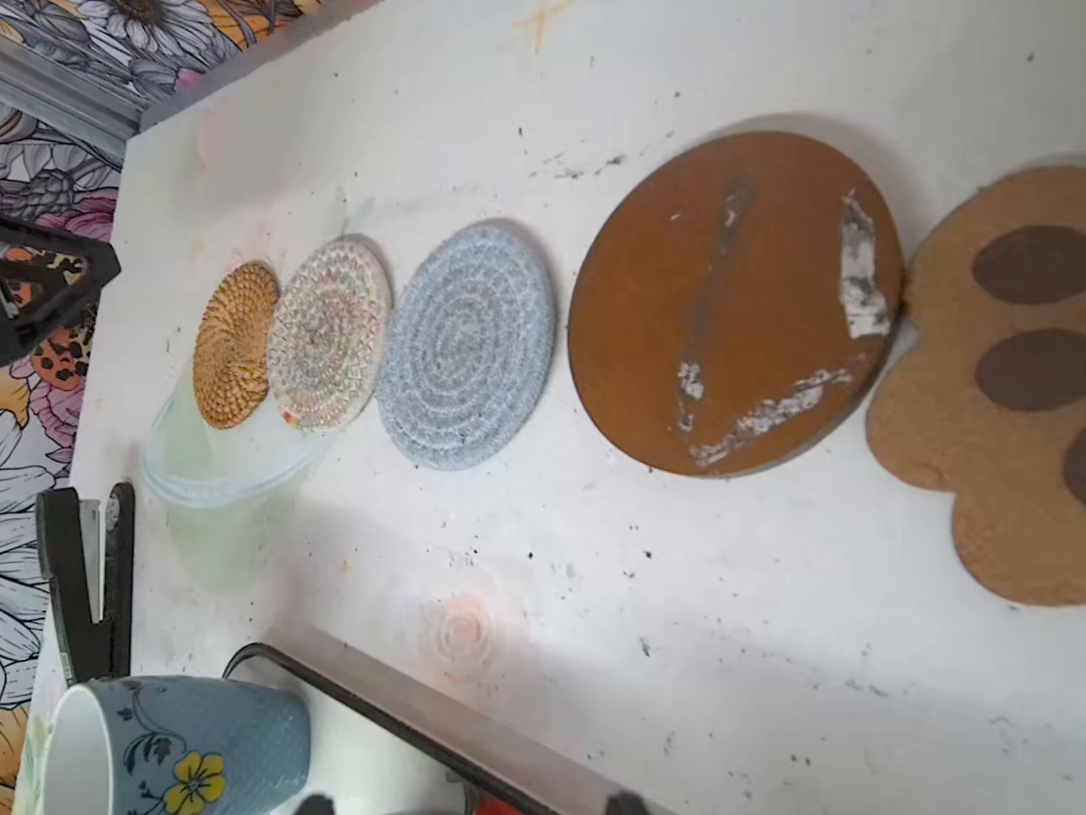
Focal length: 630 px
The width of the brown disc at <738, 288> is 10.7 centimeters.
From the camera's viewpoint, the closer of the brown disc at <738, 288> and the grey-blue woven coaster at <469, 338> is the brown disc.
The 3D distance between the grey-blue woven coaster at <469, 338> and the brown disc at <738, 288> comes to 12.3 centimeters.
